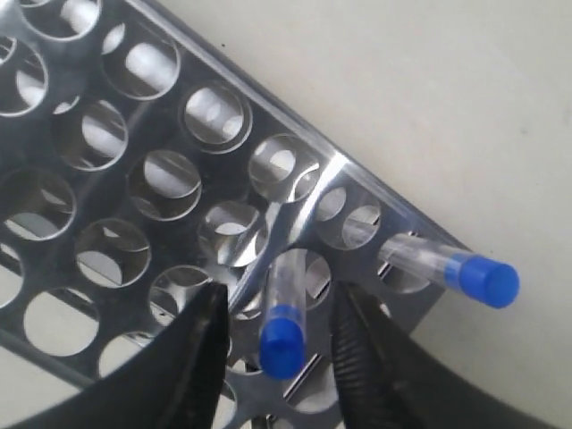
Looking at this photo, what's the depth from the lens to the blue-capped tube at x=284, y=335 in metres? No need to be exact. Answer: It's about 0.11 m away.
